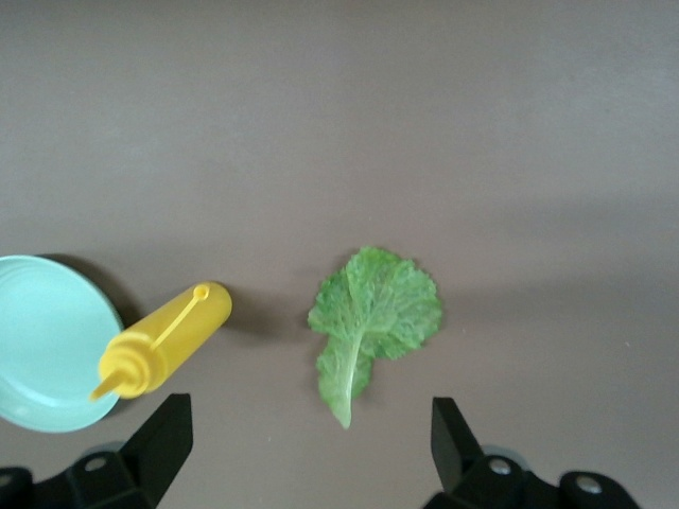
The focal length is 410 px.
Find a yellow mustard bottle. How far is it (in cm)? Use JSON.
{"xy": [144, 354], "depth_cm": 27.7}
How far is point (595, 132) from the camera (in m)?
0.35
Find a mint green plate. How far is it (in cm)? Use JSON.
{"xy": [59, 322], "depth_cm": 44.0}
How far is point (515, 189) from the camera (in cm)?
37.2
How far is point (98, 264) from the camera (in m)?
0.43
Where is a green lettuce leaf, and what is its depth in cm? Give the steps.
Location: (376, 310)
Opposite edges: (319, 372), (415, 268)
Apparent size = sqrt((415 - 319)^2 + (372 - 268)^2) = 142 px
Physical size: about 13.8 cm
Depth = focal length * physical size / apparent size = 410 * 13.8 / 142 = 39.8 cm
